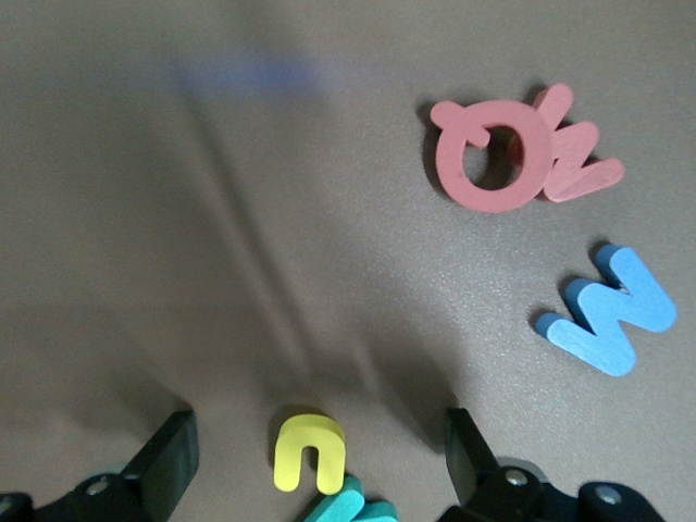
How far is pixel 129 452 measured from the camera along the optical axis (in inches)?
5.60

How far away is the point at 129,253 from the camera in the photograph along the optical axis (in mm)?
133

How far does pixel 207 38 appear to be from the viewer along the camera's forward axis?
0.126 meters

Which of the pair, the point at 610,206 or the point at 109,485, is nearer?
the point at 109,485

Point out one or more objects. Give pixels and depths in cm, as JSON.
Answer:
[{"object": "teal letter", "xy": [350, 506], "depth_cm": 14.1}]

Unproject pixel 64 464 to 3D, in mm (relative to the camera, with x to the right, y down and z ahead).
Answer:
(-98, 69, 142)

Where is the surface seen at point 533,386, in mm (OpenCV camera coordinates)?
(63, 43, 144)

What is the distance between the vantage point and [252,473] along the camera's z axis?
0.477 feet

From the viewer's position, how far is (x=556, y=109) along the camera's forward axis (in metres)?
0.125

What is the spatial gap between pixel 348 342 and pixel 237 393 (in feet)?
0.135

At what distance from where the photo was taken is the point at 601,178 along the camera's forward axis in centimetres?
12.8

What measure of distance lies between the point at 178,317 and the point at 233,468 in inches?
2.21

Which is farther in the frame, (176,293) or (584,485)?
(176,293)

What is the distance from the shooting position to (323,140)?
0.131 meters

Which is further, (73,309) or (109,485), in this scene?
(73,309)

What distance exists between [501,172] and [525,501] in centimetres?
9.2

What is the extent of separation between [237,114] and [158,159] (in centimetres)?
2.8

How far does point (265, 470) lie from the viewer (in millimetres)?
145
